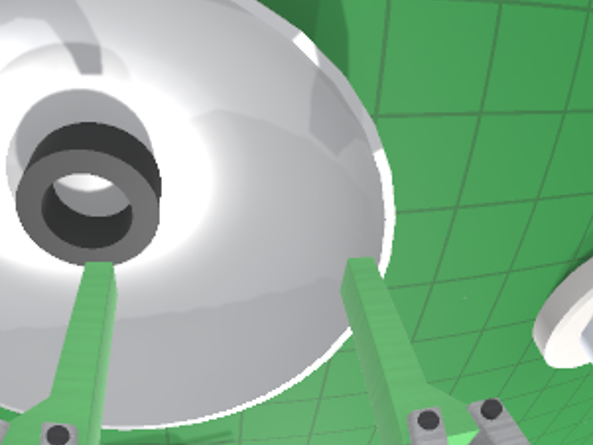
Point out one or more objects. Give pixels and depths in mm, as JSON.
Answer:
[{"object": "bowl", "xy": [146, 71], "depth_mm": 158}]

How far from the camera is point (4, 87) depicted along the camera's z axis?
15.0 centimetres

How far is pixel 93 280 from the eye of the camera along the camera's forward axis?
0.122 m

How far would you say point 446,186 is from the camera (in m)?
0.218

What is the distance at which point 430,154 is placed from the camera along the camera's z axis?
0.677 ft

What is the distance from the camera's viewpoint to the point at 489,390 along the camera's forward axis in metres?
0.342

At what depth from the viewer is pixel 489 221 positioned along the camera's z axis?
23.7 cm

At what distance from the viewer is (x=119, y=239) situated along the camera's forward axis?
177mm

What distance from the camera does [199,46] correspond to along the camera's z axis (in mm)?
147
